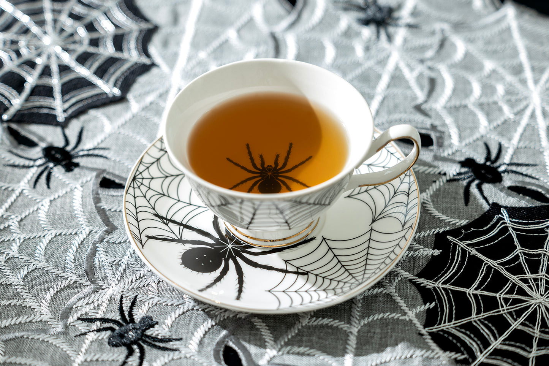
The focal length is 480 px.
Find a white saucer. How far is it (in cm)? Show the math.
Pixel: (261, 270)
Edges: (130, 236), (407, 246)
Apparent span = sqrt((407 - 130)^2 + (246 - 236)^2) = 277 px
Actual span: about 13.4 cm
Distance from the camera = focal length * actual span / apparent span = 480 * 13.4 / 277 = 23.2 cm
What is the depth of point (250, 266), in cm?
22.8
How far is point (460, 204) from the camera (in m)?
0.272
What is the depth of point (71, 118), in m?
0.316
